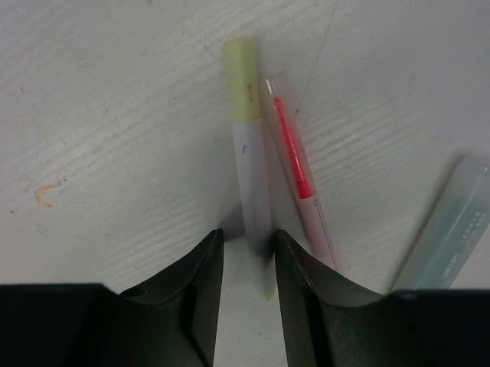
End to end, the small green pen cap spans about 32 mm.
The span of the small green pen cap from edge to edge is 11 mm.
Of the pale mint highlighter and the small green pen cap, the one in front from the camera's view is the small green pen cap.
